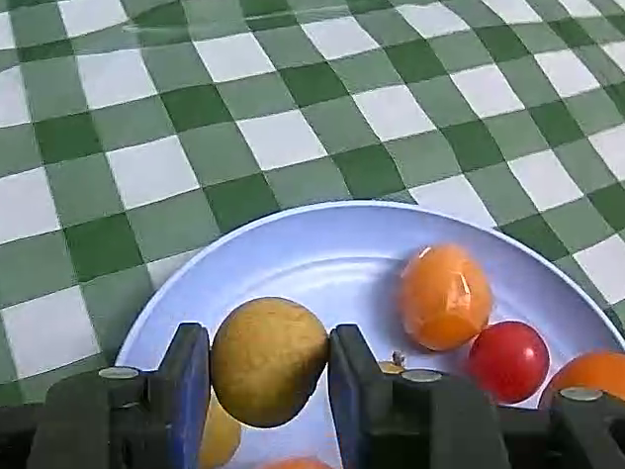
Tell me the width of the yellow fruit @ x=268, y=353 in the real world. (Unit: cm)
2.2 cm.

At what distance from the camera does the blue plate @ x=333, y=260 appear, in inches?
11.4 in.

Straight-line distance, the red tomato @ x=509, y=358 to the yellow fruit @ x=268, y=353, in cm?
14.7 cm.

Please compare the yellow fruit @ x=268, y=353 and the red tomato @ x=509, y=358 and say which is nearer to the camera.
The yellow fruit.

